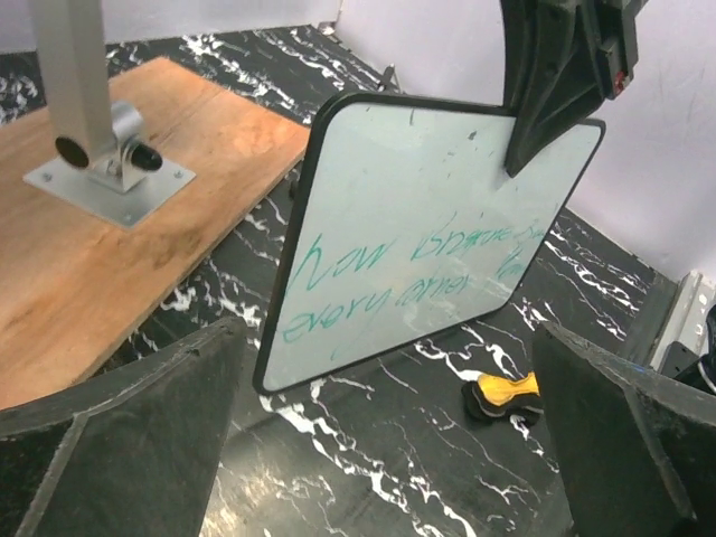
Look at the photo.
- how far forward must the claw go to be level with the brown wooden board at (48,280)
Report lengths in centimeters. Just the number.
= 13.8
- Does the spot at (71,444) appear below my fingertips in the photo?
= yes
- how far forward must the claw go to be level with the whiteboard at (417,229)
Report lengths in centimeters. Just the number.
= 14.7
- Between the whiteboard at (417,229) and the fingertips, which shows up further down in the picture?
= the fingertips
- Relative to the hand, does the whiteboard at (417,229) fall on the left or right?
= right
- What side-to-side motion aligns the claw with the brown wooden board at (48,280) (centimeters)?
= left 25.1
